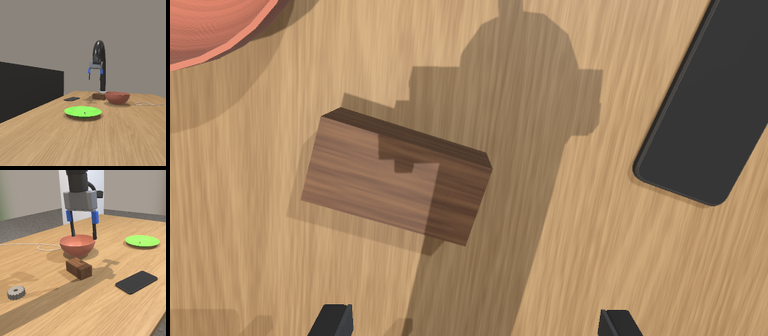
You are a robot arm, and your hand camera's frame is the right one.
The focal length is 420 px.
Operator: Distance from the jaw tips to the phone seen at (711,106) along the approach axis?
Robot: 16.5 centimetres or so.
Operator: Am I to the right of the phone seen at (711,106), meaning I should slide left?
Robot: No
